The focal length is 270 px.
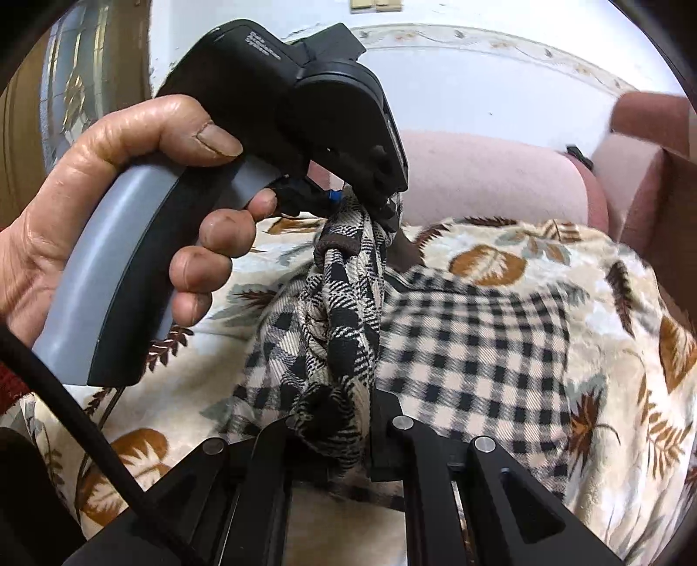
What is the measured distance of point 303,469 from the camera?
0.07 metres

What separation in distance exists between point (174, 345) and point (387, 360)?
0.26 m

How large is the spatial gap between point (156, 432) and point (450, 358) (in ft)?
0.91

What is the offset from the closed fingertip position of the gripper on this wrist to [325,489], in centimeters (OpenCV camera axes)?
(-1.4, 9.1, 1.8)

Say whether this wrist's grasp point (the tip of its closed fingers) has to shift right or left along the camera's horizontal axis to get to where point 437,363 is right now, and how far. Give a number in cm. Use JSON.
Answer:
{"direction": "right", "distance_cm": 7.5}

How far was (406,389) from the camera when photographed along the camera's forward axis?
0.618ft

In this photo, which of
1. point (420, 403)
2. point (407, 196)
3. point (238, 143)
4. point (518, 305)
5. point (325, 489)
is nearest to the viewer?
point (238, 143)

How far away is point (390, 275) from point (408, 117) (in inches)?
25.43

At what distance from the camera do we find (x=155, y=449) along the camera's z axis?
16.8 cm

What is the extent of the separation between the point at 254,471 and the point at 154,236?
7.2 centimetres

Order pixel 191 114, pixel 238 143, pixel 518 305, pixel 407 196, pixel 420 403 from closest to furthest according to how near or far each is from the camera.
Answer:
pixel 191 114 → pixel 238 143 → pixel 420 403 → pixel 518 305 → pixel 407 196

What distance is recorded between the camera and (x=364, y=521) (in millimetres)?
129

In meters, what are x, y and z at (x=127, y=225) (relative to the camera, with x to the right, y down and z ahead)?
(-0.060, -0.021, 0.054)

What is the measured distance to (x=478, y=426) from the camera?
161mm

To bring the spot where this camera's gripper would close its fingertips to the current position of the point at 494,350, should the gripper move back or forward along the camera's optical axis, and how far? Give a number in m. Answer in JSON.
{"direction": "forward", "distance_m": 0.072}

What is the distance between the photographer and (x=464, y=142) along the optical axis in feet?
1.65

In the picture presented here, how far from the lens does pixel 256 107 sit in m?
0.07

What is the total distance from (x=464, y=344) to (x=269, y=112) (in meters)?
0.22

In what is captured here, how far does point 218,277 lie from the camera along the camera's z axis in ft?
0.27

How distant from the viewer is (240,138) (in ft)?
0.27

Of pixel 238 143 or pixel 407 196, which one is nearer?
pixel 238 143

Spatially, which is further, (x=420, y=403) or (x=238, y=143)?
(x=420, y=403)

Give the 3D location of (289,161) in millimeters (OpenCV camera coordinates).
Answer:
(-23, -59, 101)

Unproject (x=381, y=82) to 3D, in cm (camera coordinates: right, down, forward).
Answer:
(11.8, -68.1, 62.5)

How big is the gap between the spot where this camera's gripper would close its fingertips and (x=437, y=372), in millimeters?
102

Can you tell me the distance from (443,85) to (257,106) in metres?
0.84

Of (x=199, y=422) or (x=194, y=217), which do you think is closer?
(x=194, y=217)
